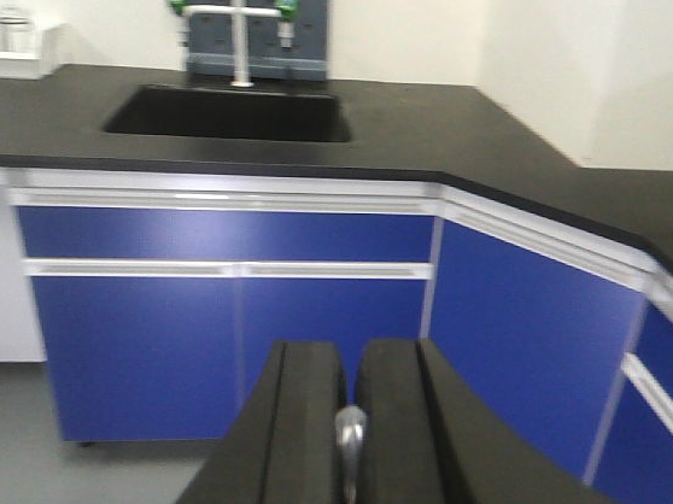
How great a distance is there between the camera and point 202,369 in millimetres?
1271

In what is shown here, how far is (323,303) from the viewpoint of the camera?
3.988 feet

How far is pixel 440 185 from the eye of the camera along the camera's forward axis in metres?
1.098

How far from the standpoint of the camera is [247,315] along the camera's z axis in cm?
121.9

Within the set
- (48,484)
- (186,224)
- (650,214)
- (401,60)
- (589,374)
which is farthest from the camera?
(401,60)

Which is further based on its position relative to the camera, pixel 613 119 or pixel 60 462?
pixel 60 462

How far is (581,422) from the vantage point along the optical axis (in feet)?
3.512

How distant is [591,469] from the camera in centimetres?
108.8

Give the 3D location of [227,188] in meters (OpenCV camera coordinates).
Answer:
(-0.199, -0.115, 1.082)

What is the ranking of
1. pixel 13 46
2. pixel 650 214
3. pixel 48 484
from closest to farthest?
1. pixel 650 214
2. pixel 48 484
3. pixel 13 46

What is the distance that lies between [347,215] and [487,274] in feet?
0.929

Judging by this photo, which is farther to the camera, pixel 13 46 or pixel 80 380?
pixel 13 46

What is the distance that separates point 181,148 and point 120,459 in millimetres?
738

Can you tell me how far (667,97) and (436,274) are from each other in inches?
21.32

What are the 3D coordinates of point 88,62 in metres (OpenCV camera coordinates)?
(-0.681, -0.524, 1.638)

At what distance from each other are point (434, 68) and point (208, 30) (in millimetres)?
652

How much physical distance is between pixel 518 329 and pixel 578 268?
180mm

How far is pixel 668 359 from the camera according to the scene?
0.882 m

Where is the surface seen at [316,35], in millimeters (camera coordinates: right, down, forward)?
(-55, -599, 1623)

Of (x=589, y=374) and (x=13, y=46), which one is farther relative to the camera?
(x=13, y=46)

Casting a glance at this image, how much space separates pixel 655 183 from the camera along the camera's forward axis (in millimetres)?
1081

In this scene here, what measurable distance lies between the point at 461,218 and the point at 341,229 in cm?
22.7

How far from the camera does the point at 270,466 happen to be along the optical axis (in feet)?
0.271
